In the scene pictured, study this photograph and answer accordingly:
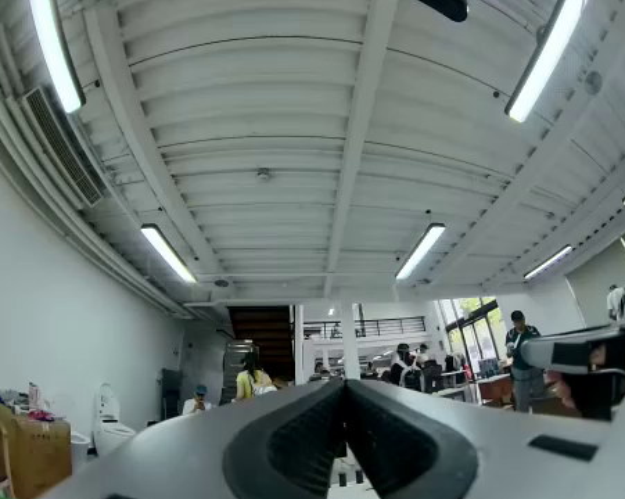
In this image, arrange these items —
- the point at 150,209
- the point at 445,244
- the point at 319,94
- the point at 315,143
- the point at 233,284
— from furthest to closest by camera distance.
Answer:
the point at 233,284, the point at 445,244, the point at 150,209, the point at 315,143, the point at 319,94

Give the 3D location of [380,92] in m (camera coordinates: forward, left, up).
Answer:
(1.322, -0.459, 1.176)

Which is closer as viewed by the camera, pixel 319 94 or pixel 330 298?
pixel 319 94

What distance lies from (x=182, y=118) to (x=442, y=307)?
7791 millimetres

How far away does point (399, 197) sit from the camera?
6.988ft

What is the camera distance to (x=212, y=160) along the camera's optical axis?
5.829ft

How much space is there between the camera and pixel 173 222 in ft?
7.716

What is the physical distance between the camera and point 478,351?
5.342 meters

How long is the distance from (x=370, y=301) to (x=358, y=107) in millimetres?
3374

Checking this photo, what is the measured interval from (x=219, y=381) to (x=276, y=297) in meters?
2.566

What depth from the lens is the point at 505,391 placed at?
8.070 feet

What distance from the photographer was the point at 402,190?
2052mm

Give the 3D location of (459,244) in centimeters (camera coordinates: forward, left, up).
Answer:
(270.2, -219.7, 12.2)

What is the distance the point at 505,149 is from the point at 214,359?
6.238m

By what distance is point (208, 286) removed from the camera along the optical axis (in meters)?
3.683

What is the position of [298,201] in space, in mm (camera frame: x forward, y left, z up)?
(2214, 150, 505)

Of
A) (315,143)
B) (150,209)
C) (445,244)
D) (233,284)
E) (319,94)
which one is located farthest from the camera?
(233,284)

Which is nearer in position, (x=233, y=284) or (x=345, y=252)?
(x=345, y=252)

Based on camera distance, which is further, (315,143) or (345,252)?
(345,252)

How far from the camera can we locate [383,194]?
2.118m

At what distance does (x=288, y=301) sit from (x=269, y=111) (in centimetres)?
304.6

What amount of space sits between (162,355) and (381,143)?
5.084 meters

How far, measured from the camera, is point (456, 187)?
1.962m
